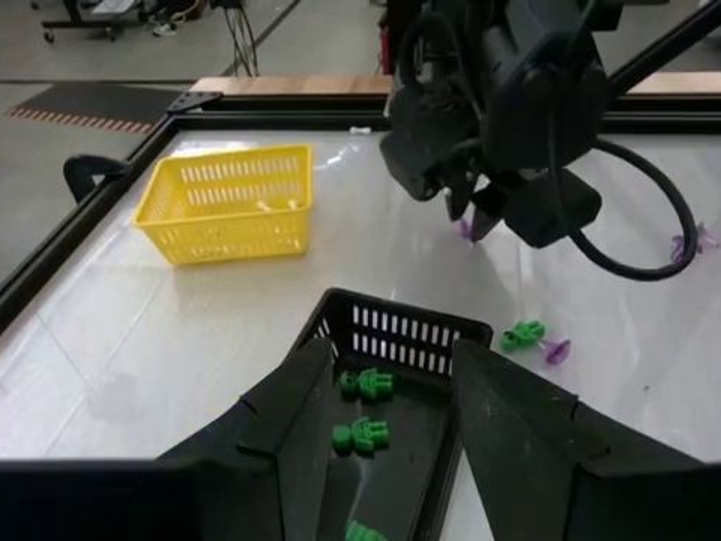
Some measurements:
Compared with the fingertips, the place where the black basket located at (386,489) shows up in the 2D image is lower.
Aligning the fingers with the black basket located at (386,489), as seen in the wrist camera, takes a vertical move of 6 inches down.
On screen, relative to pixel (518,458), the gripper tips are higher.
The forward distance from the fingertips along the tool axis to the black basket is 5 inches.
